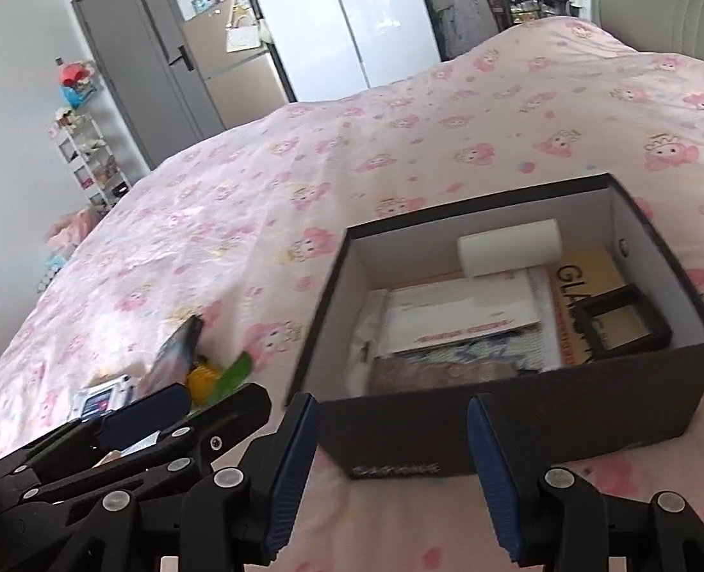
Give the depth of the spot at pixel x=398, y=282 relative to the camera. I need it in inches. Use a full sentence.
In camera coordinates, the spot at pixel x=398, y=282 has a depth of 18.1 in.
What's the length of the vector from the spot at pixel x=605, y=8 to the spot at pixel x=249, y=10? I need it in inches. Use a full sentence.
The straight-line distance between the spot at pixel x=605, y=8 and the spot at pixel x=249, y=10 is 67.0 in.
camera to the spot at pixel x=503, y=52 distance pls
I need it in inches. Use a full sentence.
The estimated depth of the spot at pixel x=503, y=52 from the camera is 36.3 in.
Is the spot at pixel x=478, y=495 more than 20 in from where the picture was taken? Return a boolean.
false
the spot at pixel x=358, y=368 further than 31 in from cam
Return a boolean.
false
